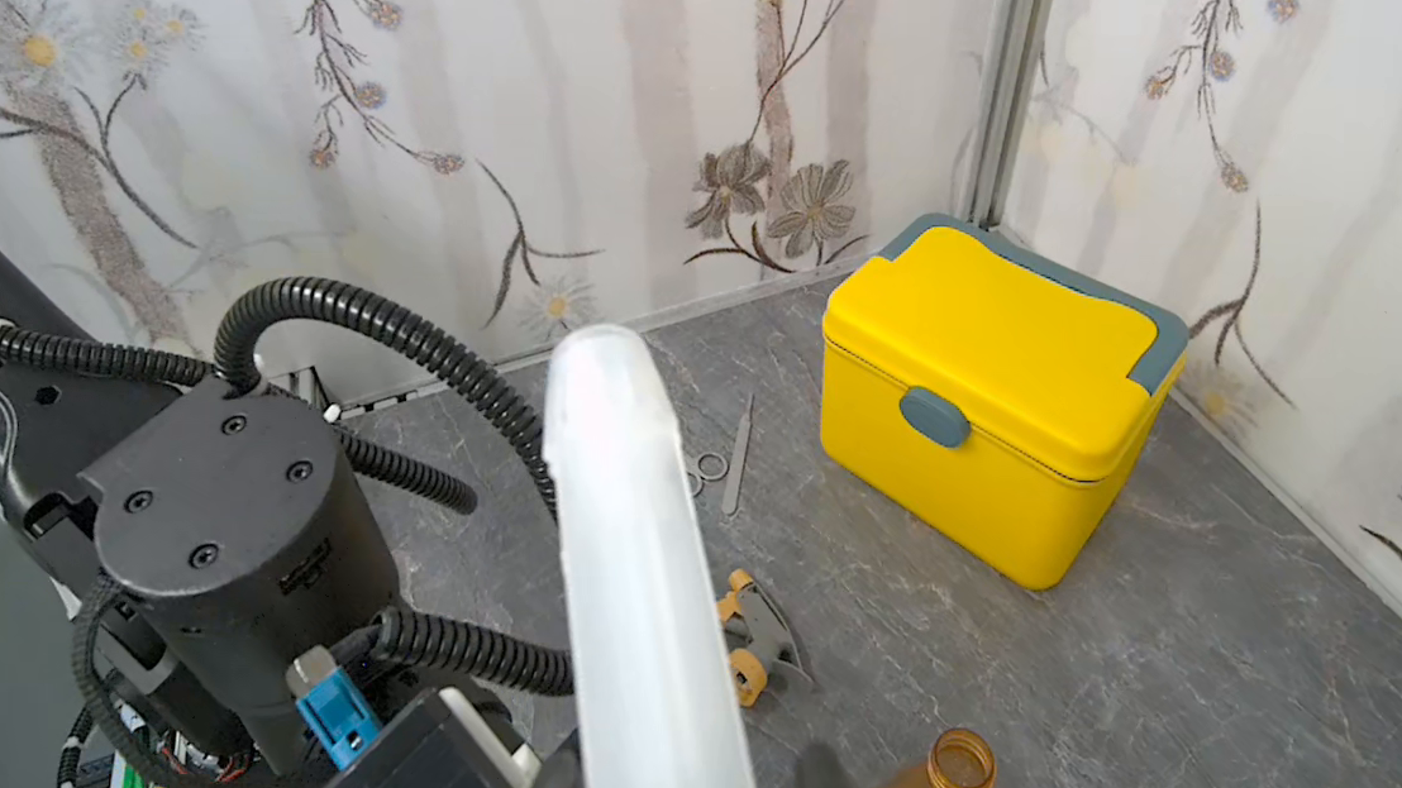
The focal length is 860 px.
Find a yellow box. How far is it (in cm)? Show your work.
Location: (997, 367)
Edges: (918, 515), (1041, 258)
Size in pixels = sqrt((1041 - 918)^2 + (515 - 258)^2) = 285 px
Actual size ≈ 20.0 cm
Distance from the camera = focal length * actual size / size in pixels = 860 * 20.0 / 285 = 60.4 cm
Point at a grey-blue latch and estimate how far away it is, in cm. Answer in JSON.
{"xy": [938, 420], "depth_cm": 57.3}
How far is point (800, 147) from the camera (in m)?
0.842
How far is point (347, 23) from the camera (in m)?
0.650
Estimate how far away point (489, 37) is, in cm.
68.9
